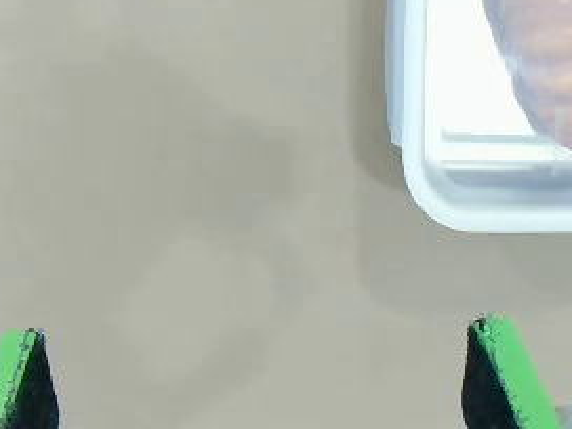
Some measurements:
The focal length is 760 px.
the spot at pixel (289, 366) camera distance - 39.0cm
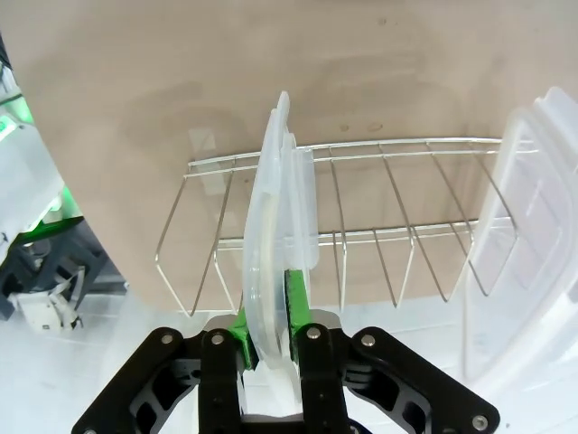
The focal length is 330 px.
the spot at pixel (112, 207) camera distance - 29.2cm
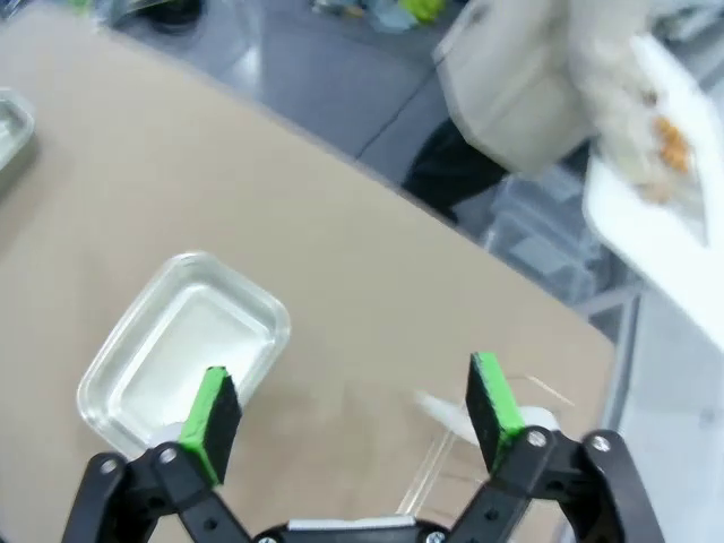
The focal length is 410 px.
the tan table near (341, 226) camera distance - 48.1cm
